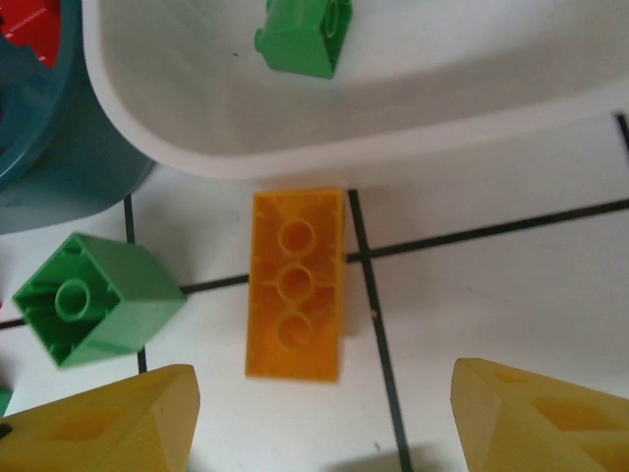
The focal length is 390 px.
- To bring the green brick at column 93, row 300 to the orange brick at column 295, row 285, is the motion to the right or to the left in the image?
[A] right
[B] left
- [A] right
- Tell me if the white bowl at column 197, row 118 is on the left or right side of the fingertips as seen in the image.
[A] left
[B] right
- [A] left
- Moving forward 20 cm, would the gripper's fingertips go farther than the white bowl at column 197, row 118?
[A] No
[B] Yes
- [B] Yes
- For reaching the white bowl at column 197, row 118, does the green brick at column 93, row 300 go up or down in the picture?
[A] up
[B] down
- [A] up
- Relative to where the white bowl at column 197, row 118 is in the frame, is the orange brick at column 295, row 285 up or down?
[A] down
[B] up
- [A] down
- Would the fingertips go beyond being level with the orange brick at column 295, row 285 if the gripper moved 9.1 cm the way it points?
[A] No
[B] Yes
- [B] Yes
